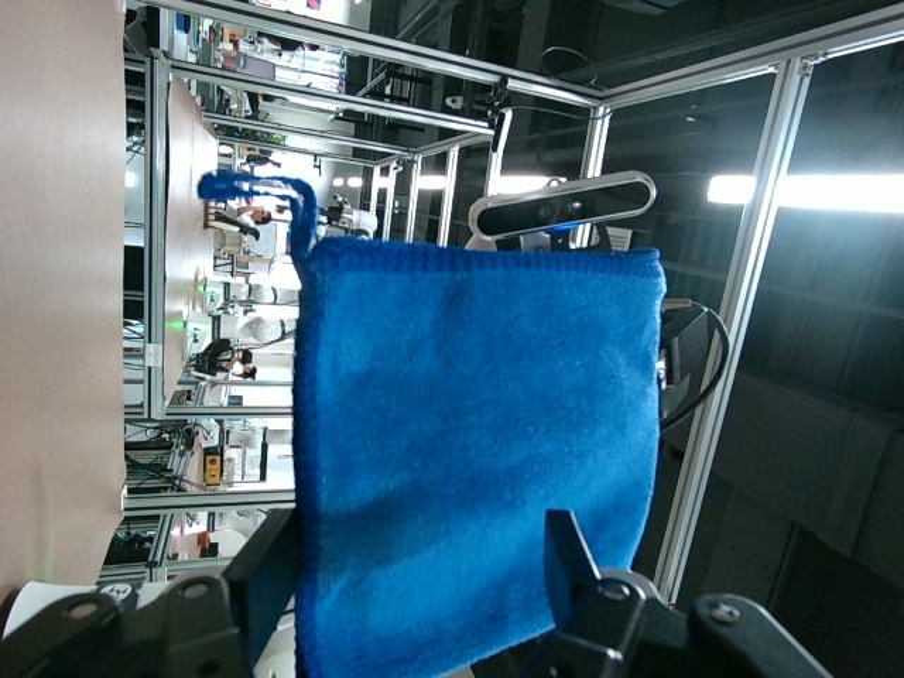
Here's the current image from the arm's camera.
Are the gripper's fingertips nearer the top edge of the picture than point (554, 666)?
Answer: Yes.
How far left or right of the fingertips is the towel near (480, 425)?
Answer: Close to 18 mm right.
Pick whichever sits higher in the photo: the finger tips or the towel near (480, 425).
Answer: In the photo, the towel near (480, 425) appears higher than the finger tips.
